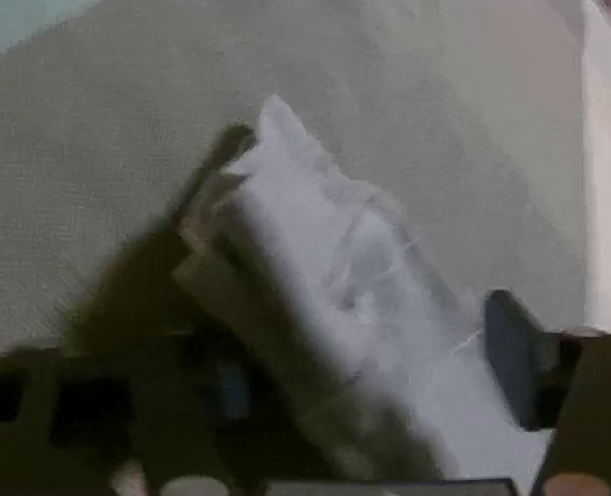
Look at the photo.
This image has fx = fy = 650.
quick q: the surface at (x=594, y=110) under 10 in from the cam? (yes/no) No
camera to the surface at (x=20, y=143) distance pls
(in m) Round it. 0.13 m
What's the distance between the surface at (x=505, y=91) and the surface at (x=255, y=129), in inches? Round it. 8 in
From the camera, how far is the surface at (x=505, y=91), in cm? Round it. 34 cm
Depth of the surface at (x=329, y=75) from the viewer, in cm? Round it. 22 cm
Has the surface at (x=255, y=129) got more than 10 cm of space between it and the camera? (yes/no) Yes
